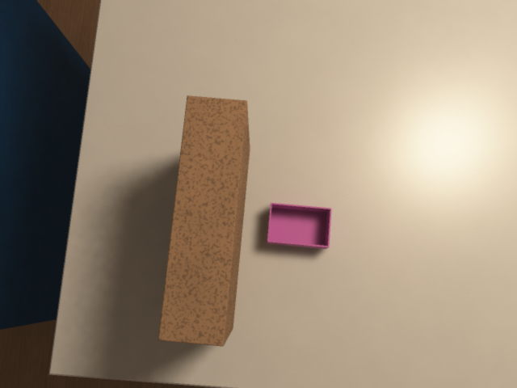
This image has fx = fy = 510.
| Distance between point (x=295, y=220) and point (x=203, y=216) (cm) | 21.5 |
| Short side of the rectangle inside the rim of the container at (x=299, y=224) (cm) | 4.7 |
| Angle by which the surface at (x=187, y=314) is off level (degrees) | 0 |
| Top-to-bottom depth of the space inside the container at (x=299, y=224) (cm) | 2.9 |
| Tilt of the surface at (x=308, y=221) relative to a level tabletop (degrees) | 0 |
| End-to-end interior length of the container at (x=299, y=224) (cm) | 7.5 |
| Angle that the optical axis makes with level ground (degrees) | 80 |
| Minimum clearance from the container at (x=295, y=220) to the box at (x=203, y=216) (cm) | 3.4 |
